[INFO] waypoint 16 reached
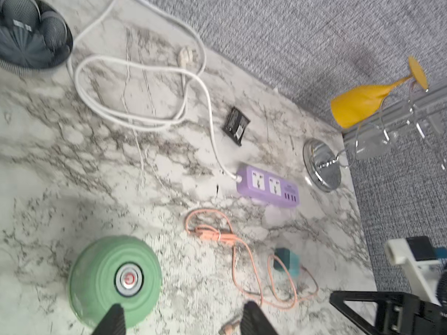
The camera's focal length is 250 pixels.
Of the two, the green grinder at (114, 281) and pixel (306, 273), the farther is pixel (306, 273).
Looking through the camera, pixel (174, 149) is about 43.9 cm away.
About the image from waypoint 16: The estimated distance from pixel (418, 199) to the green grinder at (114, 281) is 85.1 cm.
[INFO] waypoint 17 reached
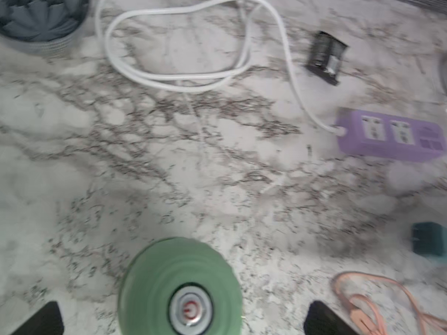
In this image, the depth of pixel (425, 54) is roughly 53.7 cm.
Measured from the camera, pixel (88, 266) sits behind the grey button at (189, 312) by 8.2 cm.
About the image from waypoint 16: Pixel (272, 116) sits 68.7 cm from the camera.
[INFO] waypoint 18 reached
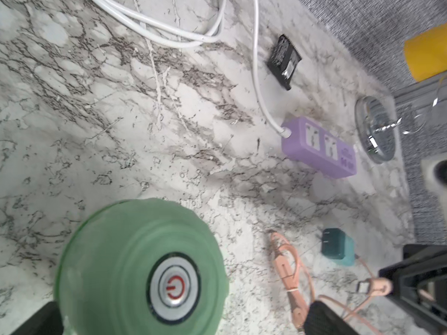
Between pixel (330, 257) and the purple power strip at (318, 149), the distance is 14.9 cm.
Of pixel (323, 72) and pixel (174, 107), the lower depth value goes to pixel (174, 107).
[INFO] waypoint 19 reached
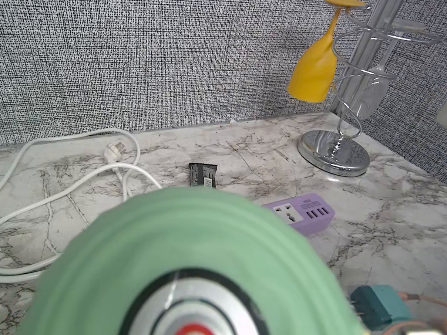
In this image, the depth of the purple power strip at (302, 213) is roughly 39.4 cm.
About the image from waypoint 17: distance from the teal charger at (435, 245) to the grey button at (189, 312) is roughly 35.7 cm
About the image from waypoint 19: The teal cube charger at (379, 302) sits 31.6 cm from the camera.
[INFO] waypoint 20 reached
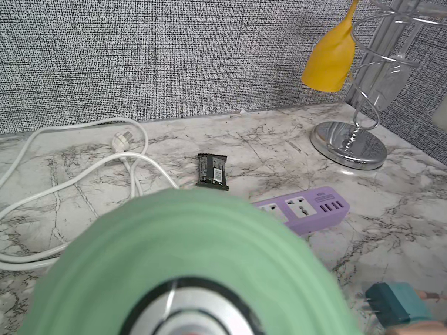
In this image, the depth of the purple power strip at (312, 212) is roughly 37.4 cm.
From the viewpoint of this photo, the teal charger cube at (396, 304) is 30.3 cm away.
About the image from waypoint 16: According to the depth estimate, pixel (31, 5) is 29.4 cm from the camera.
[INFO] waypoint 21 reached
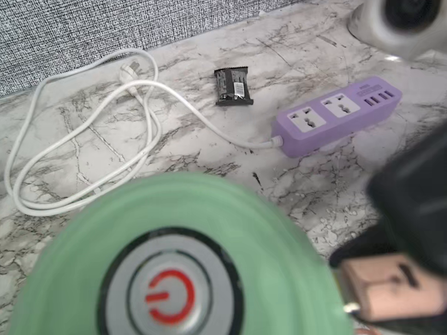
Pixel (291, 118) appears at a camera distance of 32.8 cm.
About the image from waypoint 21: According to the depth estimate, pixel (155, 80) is 41.2 cm from the camera.
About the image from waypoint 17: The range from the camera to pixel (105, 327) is 21.1 cm.
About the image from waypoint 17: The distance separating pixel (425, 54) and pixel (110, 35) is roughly 56.0 cm.
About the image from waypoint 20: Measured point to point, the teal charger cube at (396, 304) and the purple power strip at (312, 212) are 12.4 cm apart.
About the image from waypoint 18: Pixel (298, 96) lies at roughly 45.0 cm from the camera.
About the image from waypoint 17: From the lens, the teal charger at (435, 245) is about 36.1 cm away.
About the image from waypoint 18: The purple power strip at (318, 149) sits 39.2 cm from the camera.
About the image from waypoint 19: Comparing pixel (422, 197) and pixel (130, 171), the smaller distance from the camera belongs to pixel (130, 171).
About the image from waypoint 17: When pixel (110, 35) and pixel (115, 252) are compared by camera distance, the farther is pixel (110, 35).
